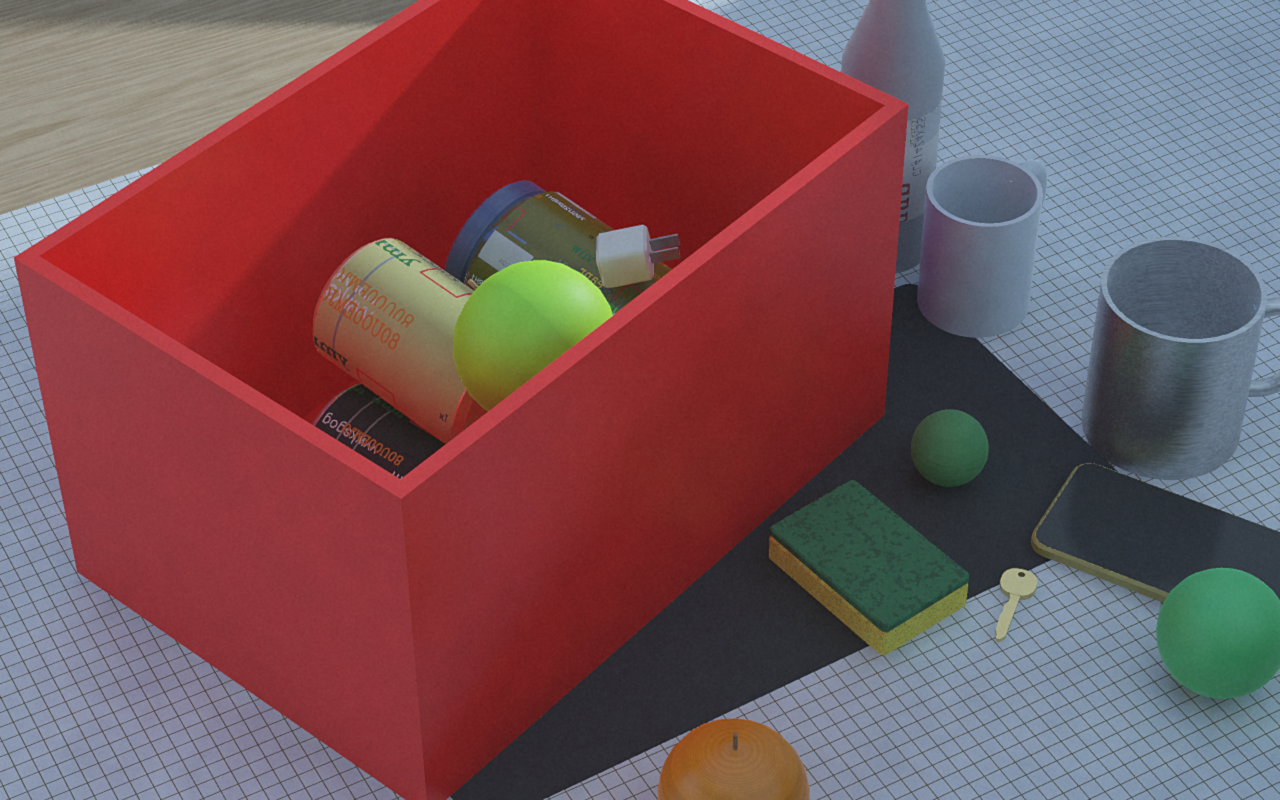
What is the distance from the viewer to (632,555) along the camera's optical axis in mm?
1411

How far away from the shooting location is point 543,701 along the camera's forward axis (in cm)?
140.6

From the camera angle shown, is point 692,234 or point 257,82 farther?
point 257,82

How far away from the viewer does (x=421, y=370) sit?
1410 millimetres

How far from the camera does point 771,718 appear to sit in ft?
4.630

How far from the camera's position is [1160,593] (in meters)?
1.464

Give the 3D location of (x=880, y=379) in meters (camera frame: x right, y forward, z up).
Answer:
(0.135, 1.552, 0.012)

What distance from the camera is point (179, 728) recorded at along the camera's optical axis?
4.616 feet

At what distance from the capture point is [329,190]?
149.8cm

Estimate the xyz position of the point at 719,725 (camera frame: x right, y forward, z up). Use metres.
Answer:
(0.038, 1.325, -0.156)

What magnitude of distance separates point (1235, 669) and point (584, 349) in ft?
1.220

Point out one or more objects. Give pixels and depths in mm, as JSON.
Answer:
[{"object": "charger", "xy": [632, 255], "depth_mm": 1435}, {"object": "can", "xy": [398, 333], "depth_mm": 1418}]

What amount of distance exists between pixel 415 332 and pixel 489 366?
0.094 meters

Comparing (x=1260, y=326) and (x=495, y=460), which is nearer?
(x=495, y=460)

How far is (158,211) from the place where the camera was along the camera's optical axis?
4.575 ft

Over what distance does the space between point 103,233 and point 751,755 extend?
1.349 ft

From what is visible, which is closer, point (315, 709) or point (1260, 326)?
point (315, 709)

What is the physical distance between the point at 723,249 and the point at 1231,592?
0.310 meters
